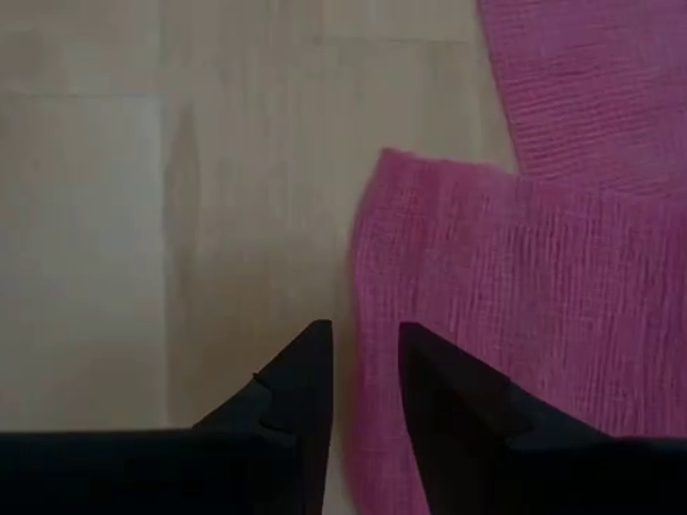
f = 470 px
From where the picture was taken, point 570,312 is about 0.135 m away.
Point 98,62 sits 0.118 m from the camera.
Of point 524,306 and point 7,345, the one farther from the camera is point 524,306.
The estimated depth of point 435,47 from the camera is 0.134 m.
